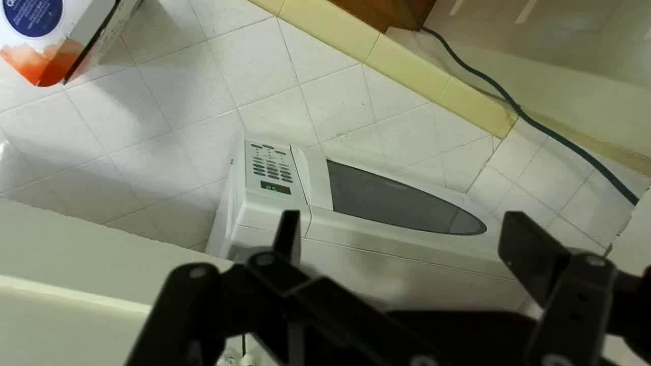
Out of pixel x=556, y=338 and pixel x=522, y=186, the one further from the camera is pixel x=522, y=186.
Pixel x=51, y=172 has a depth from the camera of 574 millimeters.
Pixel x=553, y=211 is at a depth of 605 millimeters.
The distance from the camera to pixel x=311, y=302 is 89 millimeters.
